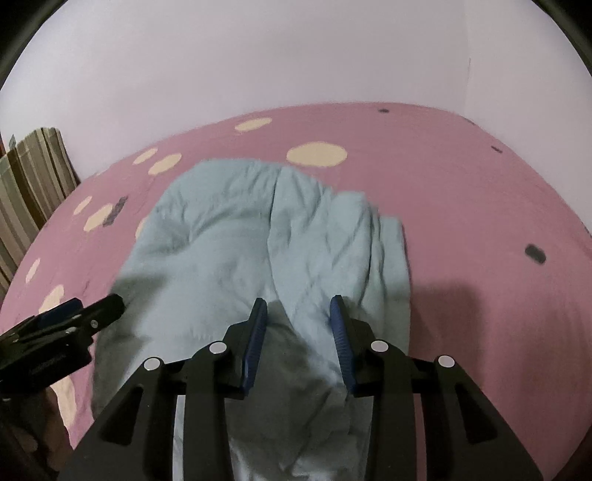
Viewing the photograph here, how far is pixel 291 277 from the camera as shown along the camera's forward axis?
0.140 meters

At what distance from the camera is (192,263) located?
0.152 meters

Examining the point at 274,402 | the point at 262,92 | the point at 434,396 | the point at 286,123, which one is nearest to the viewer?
the point at 434,396

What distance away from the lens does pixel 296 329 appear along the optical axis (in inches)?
4.71

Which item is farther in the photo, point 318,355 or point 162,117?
point 162,117

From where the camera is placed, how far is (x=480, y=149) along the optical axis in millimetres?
296

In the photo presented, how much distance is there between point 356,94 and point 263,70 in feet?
0.911

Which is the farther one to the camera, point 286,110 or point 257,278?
point 286,110

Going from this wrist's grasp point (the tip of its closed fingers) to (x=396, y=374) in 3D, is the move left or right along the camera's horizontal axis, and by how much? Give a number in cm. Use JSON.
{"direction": "right", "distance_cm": 3.1}

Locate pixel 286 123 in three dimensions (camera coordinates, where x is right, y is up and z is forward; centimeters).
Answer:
(-2.4, 26.5, 44.1)

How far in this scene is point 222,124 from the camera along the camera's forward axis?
1.777ft

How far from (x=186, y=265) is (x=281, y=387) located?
0.107 m

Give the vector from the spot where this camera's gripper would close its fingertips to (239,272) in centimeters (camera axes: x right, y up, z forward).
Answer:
(-3.9, 1.9, 1.5)

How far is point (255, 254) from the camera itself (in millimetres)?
153

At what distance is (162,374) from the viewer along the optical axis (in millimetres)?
58

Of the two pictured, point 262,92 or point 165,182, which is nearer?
point 165,182

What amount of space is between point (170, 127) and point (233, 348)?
2.595 feet

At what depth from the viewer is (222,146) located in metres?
0.404

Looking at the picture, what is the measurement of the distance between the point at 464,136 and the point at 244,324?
521 mm

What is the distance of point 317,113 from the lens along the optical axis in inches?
18.51

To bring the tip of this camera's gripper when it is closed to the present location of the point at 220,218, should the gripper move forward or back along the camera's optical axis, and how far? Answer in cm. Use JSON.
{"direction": "forward", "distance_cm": 4.4}

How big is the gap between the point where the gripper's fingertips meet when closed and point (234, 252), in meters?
0.061

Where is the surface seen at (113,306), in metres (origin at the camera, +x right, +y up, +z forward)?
(-0.141, -0.046, 0.126)

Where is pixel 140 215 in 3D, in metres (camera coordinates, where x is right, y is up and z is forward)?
(-0.246, 0.049, 0.291)

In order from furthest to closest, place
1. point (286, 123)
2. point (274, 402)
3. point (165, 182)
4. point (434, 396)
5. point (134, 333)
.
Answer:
point (286, 123), point (165, 182), point (134, 333), point (274, 402), point (434, 396)

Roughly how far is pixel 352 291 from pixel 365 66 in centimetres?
66.6

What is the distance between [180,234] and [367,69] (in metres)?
0.659
